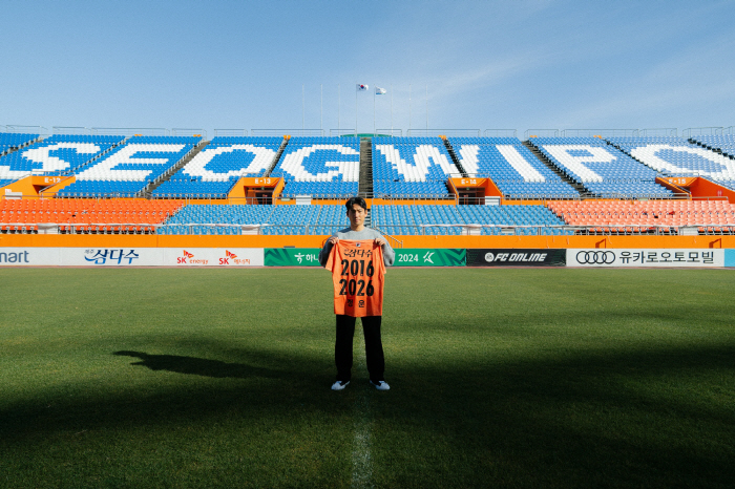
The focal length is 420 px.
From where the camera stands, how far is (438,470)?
278cm

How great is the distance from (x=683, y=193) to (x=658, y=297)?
26.5 m

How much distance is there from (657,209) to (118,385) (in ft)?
106

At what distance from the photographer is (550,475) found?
8.95 ft

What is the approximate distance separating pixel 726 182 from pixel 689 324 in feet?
116

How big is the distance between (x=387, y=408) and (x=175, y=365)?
276cm

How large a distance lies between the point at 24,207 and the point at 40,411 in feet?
105

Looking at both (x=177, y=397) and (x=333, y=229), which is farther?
(x=333, y=229)

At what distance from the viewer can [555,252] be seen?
2097cm

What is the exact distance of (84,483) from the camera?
266cm

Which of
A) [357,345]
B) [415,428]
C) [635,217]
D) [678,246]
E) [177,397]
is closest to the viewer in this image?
[415,428]

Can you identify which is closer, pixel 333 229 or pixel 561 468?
pixel 561 468

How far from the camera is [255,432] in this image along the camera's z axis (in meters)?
3.31

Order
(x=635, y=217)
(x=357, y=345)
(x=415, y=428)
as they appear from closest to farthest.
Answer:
(x=415, y=428) < (x=357, y=345) < (x=635, y=217)

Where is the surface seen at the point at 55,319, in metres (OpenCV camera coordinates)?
(-5.63, 1.35, 7.53)

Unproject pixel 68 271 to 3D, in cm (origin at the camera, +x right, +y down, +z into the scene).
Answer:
(-1236, 111, 1728)

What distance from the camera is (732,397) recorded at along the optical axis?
4.02m

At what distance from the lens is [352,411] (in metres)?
3.74

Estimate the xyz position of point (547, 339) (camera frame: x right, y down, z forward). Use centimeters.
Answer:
(270, 142, 626)

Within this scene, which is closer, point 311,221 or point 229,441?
point 229,441

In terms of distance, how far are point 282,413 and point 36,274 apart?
16.8 m

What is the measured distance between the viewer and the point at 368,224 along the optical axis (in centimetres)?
2741

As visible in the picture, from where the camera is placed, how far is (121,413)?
3654mm
